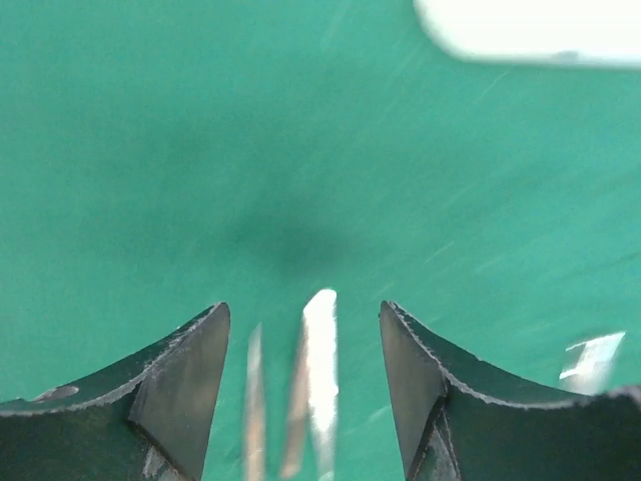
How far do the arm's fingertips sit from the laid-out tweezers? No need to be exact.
My estimate: 10cm.
